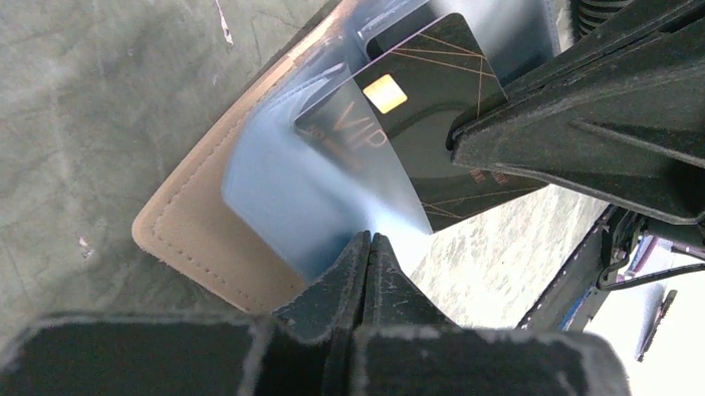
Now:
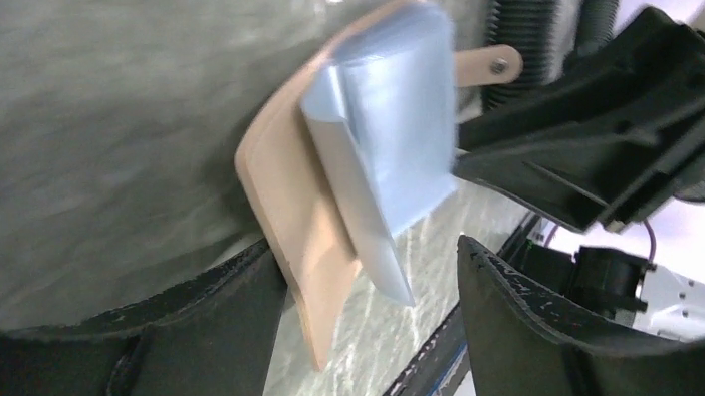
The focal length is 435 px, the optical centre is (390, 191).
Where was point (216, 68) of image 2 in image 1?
[2, 145]
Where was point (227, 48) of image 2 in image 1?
[12, 106]
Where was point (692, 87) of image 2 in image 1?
moved
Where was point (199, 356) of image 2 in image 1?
on the gripper
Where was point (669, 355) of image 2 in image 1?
on the gripper
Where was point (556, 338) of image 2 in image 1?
on the gripper
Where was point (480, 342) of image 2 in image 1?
on the gripper
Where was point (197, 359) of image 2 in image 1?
on the gripper
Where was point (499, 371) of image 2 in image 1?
on the gripper
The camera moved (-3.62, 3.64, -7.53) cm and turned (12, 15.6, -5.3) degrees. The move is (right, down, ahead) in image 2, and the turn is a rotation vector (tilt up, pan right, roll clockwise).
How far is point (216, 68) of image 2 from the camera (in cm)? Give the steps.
In image 1: (2, 145)
Lens distortion: small
Without the rotation = (2, 145) rotated by (-12, -15.6, 5.3) degrees = (-275, 181)
Disparity in x = -275 - 216 = -491 px
Pixels from centre = -275 - 390 = -665 px
Depth = (focal length * move right - pixels from centre * move ahead) / disparity = (435 * (-3.62) - (-665) * (-7.53)) / (-491) = (-1574.7 - 5007.45) / (-491) = -6582.15 / (-491) = 13.4 cm
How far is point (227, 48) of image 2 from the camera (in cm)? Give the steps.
In image 1: (12, 106)
Lens distortion: small
Without the rotation = (12, 106) rotated by (-12, -15.6, 5.3) degrees = (-237, 133)
Disparity in x = -237 - 227 = -464 px
Pixels from centre = -237 - 390 = -627 px
Depth = (focal length * move right - pixels from centre * move ahead) / disparity = (435 * (-3.62) - (-627) * (-7.53)) / (-464) = (-1574.7 - 4721.31) / (-464) = -6296.01 / (-464) = 13.6 cm
